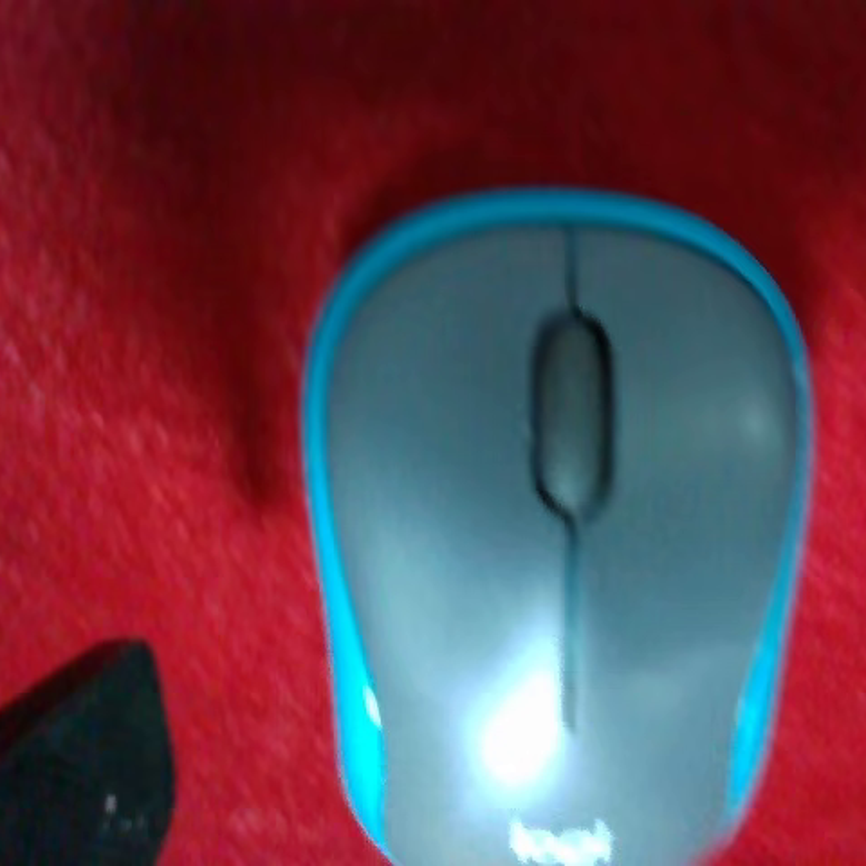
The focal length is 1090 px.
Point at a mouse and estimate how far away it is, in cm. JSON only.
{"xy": [558, 410], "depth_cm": 11.7}
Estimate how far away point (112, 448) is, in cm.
14.2
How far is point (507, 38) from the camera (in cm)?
12.1
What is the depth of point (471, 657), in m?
0.123
